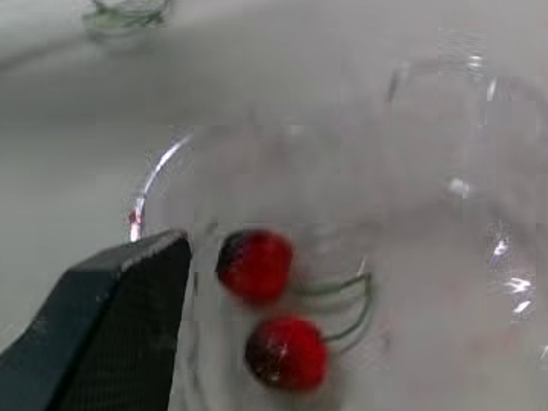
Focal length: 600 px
Less than 4 inches between the lens and the spot at pixel [41, 350]?
Answer:
yes
Could you check which is nearer to the camera, the spot at pixel [301, 405] or the spot at pixel [161, 45]?
Answer:
spot at pixel [301, 405]
Depth estimate for the spot at pixel [48, 9], please. (Unit: inches) Digits only.
Answer:
15.3
Looking at this photo, is the spot at pixel [202, 245] farther from the camera than the spot at pixel [122, 312]?
Answer:
yes
Range to the spot at pixel [330, 257] (inches)? Digits only.
Answer:
10.6
